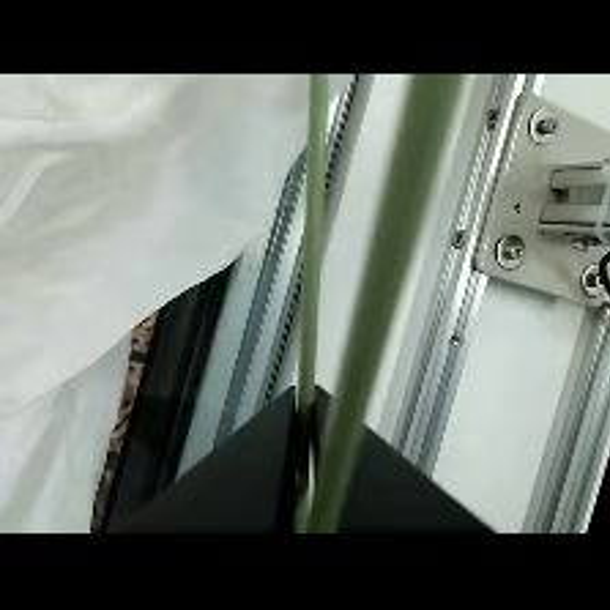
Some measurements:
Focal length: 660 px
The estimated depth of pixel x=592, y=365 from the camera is 43.2 centimeters.
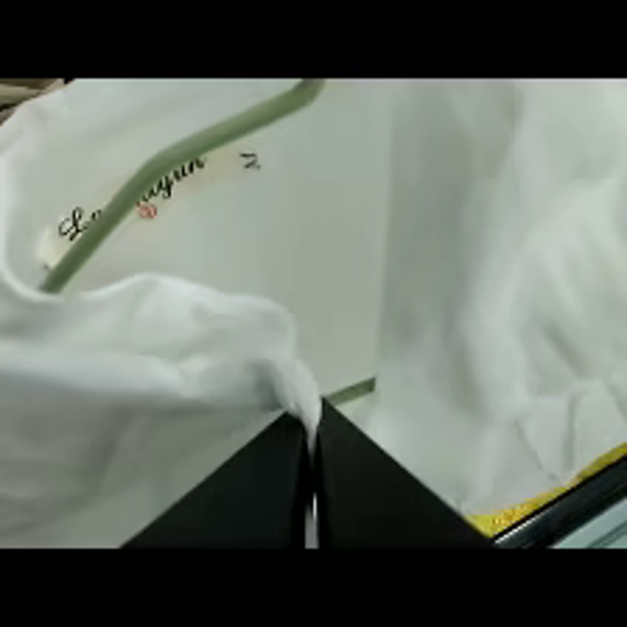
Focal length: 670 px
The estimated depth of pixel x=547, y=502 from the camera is 56.2 centimeters.
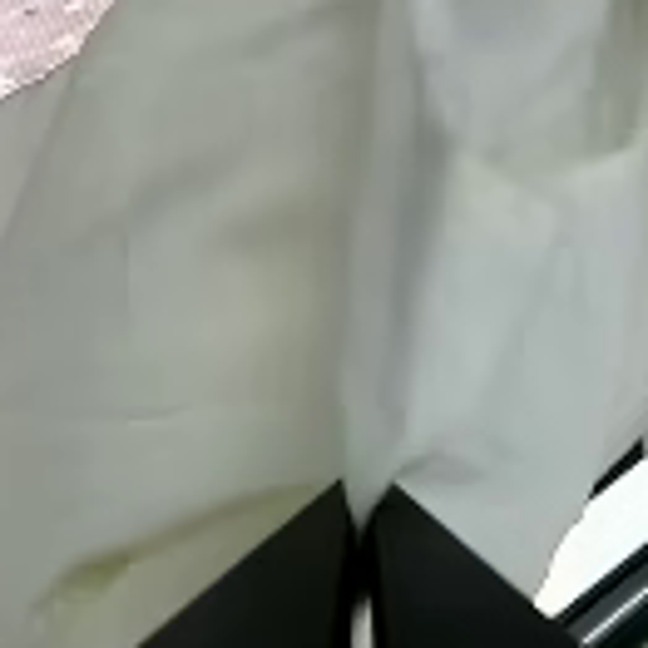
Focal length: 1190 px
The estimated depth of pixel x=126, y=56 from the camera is 31.2 centimeters.
